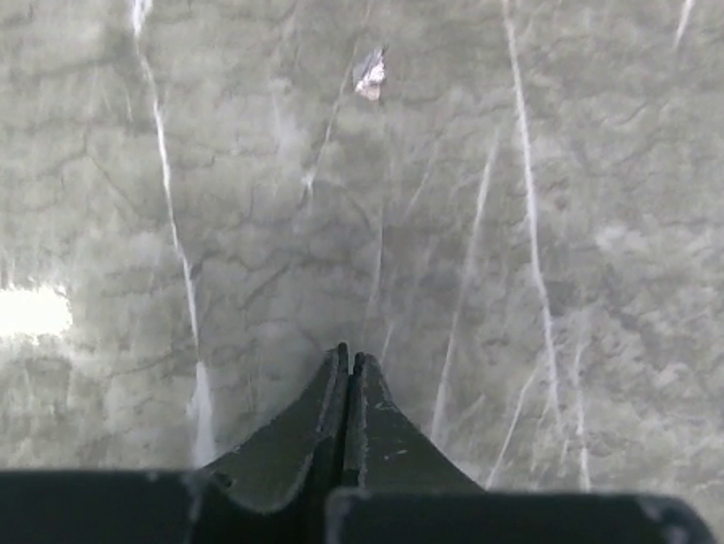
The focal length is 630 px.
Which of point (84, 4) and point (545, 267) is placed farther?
point (545, 267)

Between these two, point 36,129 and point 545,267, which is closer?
point 36,129

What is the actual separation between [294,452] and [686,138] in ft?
0.579

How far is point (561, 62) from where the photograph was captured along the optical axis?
18.7 centimetres

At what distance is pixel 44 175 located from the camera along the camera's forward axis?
14.2 cm

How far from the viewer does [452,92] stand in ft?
0.574

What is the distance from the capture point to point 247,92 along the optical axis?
0.157m

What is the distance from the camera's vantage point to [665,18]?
20.1 centimetres

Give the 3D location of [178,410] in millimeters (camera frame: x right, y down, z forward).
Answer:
(-43, 33, 148)

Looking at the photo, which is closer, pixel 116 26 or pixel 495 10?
pixel 116 26

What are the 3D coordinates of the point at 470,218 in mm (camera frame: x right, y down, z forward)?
(30, -15, 175)

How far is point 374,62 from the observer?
0.168m

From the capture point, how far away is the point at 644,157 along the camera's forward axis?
0.643ft

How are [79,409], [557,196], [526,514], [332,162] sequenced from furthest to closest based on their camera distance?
[557,196] > [332,162] > [79,409] > [526,514]

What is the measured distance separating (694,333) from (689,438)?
0.111ft

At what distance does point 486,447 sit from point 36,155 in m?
0.134

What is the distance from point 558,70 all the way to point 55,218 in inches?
5.61

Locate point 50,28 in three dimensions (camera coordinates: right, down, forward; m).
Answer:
(-0.070, -0.054, 0.144)

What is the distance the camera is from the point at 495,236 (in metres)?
0.177

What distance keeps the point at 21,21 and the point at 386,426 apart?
120mm

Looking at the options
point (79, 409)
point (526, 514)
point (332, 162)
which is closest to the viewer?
point (526, 514)

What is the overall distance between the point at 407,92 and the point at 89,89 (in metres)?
0.078

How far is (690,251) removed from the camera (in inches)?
7.89
